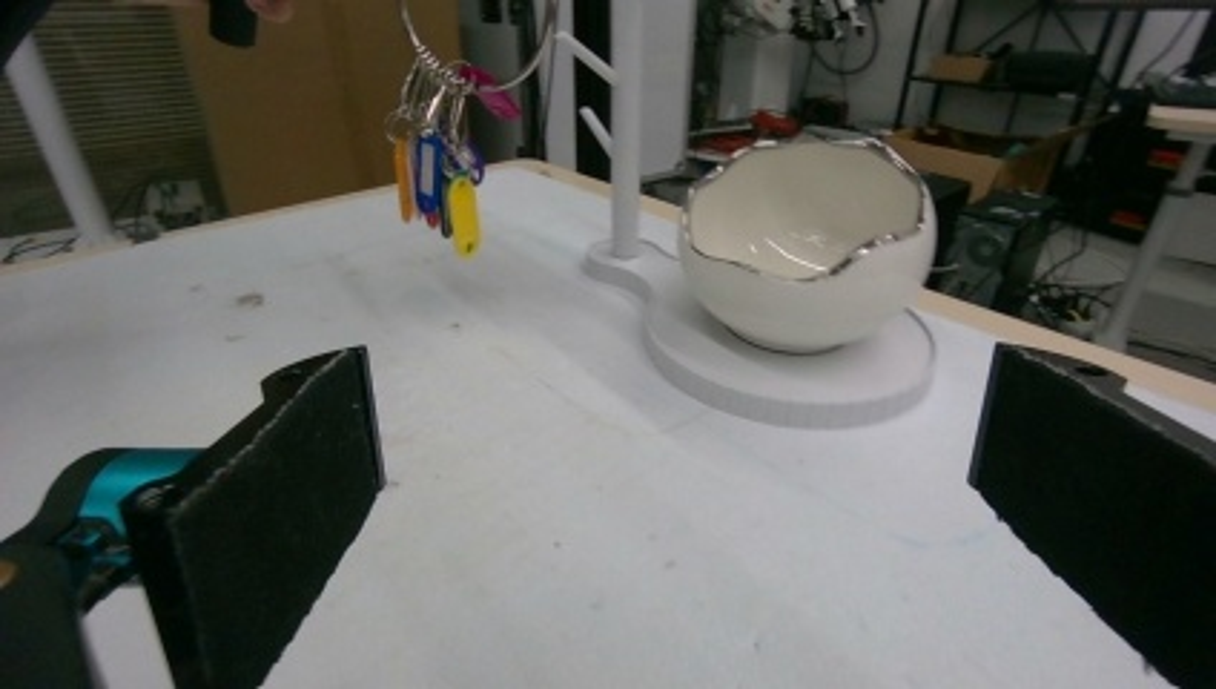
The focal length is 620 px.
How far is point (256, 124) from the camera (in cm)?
168.9
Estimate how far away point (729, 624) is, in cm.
21.6
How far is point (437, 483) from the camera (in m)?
0.28
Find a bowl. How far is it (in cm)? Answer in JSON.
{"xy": [807, 245], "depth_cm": 38.5}
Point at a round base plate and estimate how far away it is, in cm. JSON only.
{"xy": [801, 377], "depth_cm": 32.5}
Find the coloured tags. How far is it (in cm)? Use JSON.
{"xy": [437, 173], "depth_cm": 35.5}
